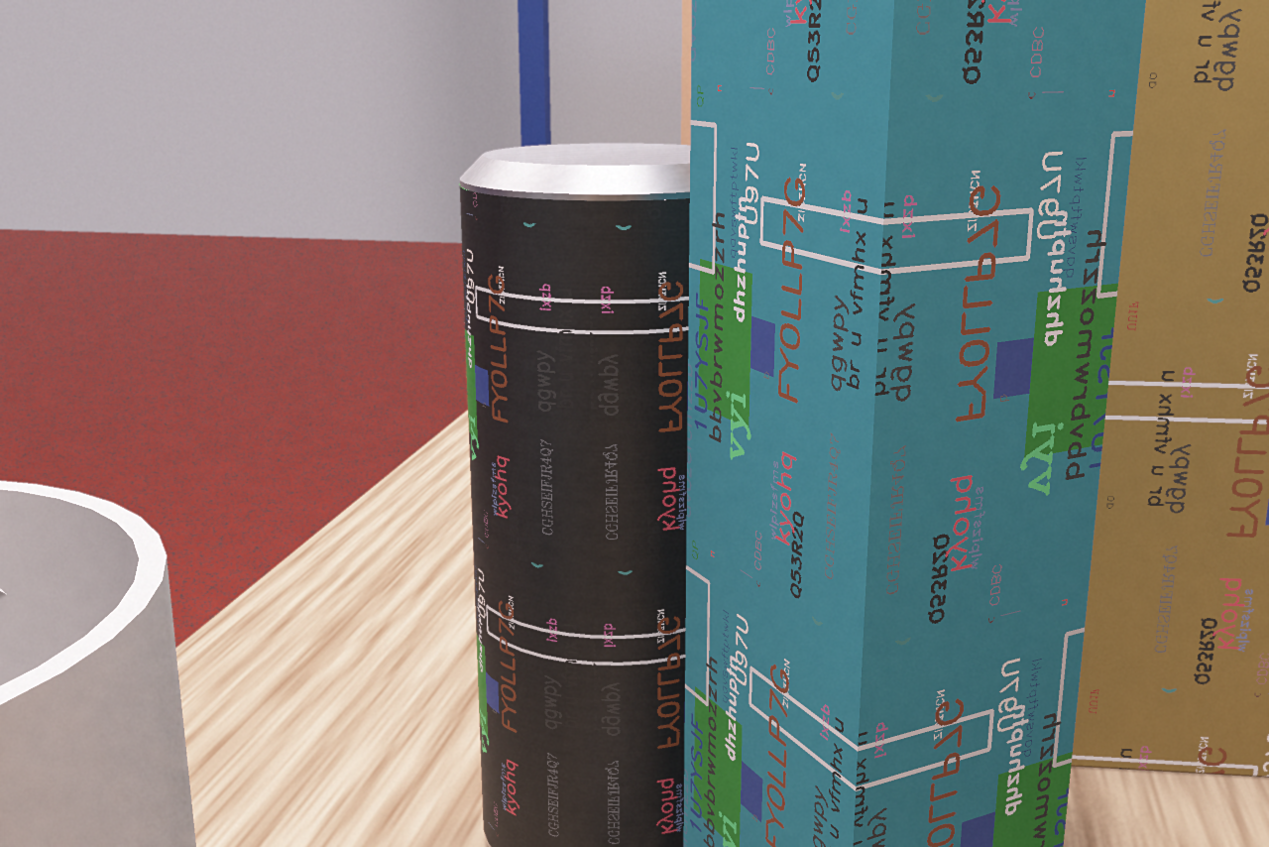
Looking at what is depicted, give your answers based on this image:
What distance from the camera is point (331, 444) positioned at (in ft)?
8.55

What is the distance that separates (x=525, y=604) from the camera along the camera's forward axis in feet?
0.77

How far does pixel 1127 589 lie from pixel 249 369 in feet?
10.12

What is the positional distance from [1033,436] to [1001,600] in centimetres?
2.3

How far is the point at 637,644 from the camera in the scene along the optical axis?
23.1cm

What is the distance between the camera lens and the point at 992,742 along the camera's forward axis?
0.614 ft

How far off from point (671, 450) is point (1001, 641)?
0.06m

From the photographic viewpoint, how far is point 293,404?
289.2 cm

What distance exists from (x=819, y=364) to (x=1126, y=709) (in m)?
0.16

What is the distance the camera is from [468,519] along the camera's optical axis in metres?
0.45

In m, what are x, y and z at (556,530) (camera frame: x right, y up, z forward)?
(-0.013, -0.018, 0.227)

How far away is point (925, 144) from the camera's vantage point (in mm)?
157

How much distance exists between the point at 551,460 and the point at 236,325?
11.870 ft

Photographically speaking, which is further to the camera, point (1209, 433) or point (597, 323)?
point (1209, 433)

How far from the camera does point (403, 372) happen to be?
10.374ft

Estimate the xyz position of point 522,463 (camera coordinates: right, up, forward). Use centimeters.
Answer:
(-1.9, -0.7, 22.7)

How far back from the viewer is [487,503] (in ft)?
0.77

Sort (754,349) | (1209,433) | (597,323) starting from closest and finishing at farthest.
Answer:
(754,349) < (597,323) < (1209,433)

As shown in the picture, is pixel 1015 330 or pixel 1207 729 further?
pixel 1207 729

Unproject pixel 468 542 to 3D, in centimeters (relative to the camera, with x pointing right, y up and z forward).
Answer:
(-5.2, -3.7, 42.8)

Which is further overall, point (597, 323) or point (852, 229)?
point (597, 323)

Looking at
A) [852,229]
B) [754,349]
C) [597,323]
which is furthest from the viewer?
[597,323]

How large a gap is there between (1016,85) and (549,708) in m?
0.13
